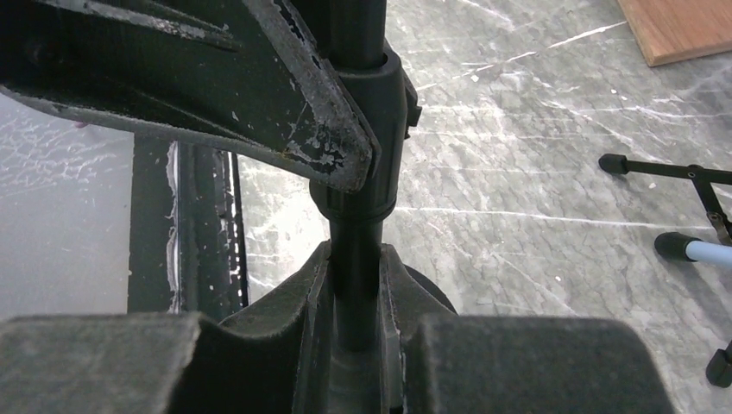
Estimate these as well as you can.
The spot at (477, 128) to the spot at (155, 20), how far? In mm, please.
Straight line: 311 mm.

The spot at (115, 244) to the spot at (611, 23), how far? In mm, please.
Straight line: 540 mm.

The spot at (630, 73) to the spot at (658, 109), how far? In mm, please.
Straight line: 42 mm.

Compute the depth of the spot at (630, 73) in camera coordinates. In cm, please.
I'd say 33.4 cm.

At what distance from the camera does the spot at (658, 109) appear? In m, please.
Maybe 0.317 m.

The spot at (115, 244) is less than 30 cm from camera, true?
no

